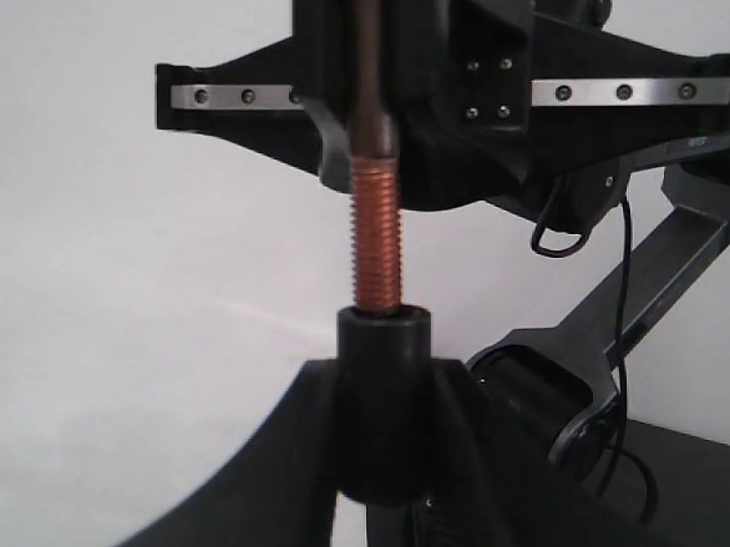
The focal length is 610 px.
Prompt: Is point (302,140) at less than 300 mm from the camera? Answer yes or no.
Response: yes

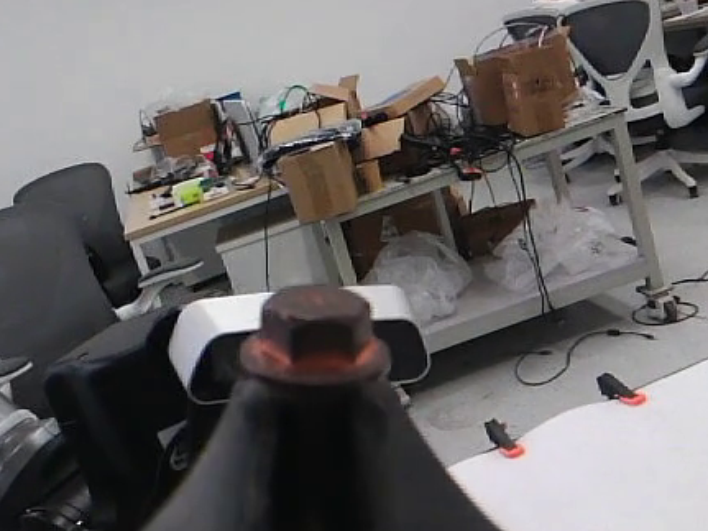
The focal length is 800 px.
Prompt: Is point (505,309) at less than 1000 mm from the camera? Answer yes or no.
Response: no

